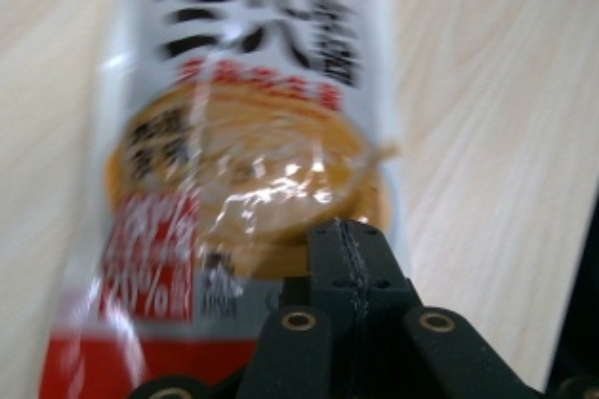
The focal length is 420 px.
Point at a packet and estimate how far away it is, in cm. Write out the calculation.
Position in the image: (241, 153)
Edges: (82, 212), (399, 212)
Size in pixels = 399 - 82 = 317 px
Physical size ≈ 9.2 cm
Depth = focal length · physical size / size in pixels = 420 · 9.2 / 317 = 12.2 cm
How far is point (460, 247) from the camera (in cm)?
13.4
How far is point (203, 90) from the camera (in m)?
0.117
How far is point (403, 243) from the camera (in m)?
0.130
